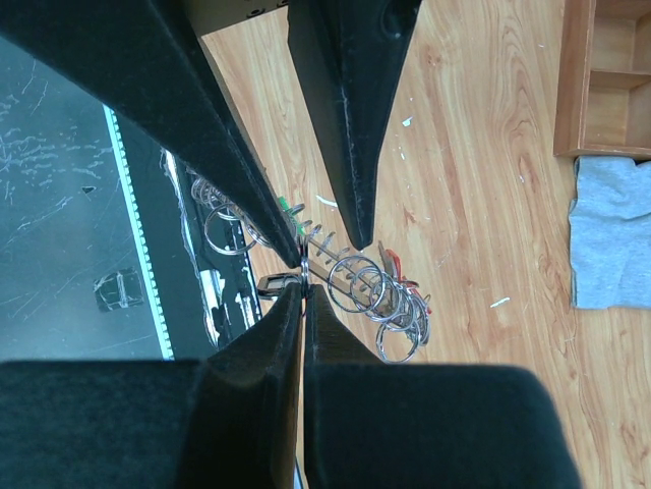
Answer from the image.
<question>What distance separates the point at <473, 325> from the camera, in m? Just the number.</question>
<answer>0.497</answer>
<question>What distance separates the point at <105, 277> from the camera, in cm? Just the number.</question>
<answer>48.3</answer>
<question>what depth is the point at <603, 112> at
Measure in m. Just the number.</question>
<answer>0.486</answer>
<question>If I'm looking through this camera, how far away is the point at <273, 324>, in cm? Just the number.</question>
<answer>10.1</answer>
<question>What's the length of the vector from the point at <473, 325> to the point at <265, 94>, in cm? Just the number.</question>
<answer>38.5</answer>
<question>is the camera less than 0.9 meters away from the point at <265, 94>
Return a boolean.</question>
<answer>True</answer>
